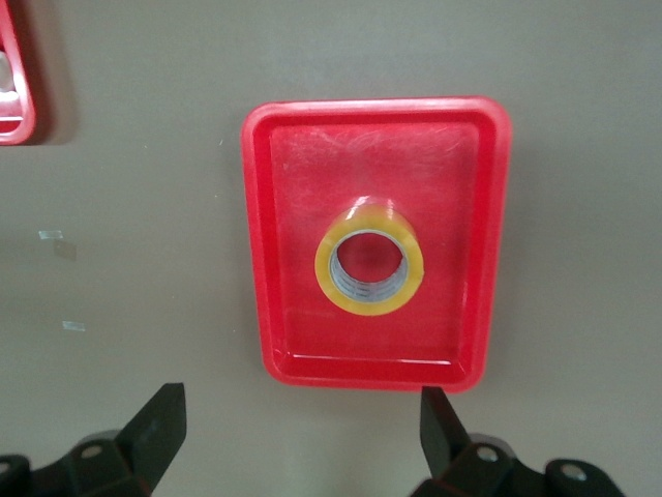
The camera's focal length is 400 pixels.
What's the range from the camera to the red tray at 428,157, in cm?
41.8
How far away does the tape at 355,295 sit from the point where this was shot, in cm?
43.9
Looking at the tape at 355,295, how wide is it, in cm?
11.5
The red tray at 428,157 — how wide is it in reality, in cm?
26.4
